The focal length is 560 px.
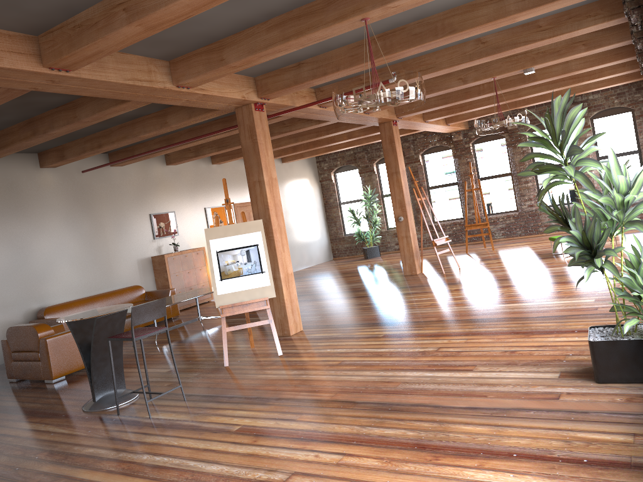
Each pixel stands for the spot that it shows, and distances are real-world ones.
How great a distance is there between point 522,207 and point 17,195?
37.9 ft

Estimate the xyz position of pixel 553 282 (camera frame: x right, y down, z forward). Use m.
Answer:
(3.30, 0.95, 7.91)

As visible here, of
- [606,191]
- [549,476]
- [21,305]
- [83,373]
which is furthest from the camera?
[21,305]

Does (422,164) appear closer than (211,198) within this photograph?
No

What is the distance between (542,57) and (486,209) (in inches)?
295

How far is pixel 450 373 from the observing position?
15.4 feet

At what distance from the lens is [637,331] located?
4.05 metres

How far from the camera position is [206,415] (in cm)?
467

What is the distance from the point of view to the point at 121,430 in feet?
15.3

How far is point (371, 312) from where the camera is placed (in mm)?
7910

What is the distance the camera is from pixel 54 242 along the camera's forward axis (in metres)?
9.84

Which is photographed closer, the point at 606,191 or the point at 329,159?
the point at 606,191

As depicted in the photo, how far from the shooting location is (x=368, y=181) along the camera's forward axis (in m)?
16.8

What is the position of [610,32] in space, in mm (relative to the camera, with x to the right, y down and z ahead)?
(3944, -2494, 7604)

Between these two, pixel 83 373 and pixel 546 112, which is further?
pixel 83 373

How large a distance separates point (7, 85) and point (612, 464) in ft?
17.3

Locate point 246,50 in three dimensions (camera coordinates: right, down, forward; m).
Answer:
(-0.73, -1.60, 5.39)

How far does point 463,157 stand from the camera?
598 inches

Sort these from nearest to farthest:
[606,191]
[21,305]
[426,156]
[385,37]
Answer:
[606,191], [385,37], [21,305], [426,156]

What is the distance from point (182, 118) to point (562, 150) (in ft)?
18.0

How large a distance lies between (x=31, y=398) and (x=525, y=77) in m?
8.78

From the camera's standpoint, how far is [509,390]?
13.4 ft

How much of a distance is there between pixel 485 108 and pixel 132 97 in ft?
29.9
